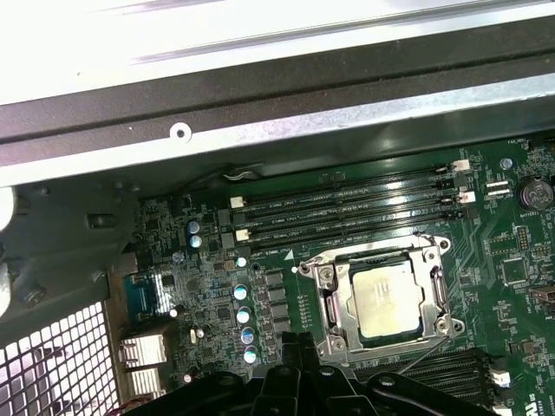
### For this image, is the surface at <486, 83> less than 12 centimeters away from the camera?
Yes.

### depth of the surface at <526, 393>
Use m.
0.228 meters.

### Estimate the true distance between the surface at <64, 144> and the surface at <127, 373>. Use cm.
16.6 centimeters.

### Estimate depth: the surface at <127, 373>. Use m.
0.197 meters.

